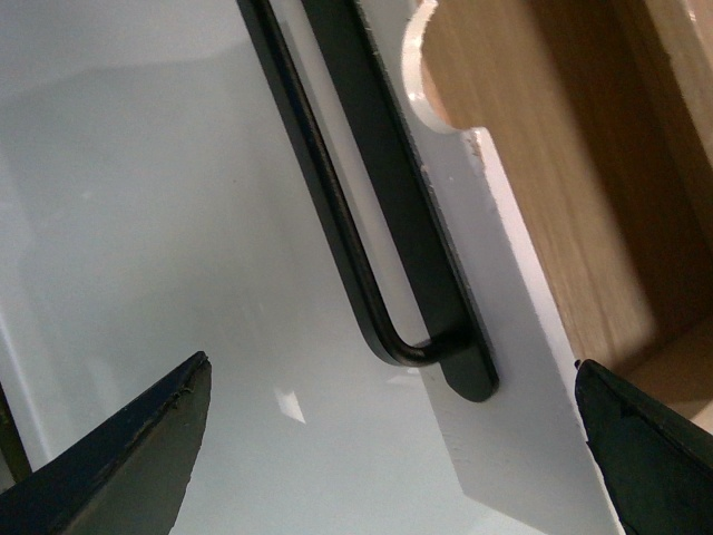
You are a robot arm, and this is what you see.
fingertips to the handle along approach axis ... 4.4 cm.
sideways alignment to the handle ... Right by 2.7 cm.
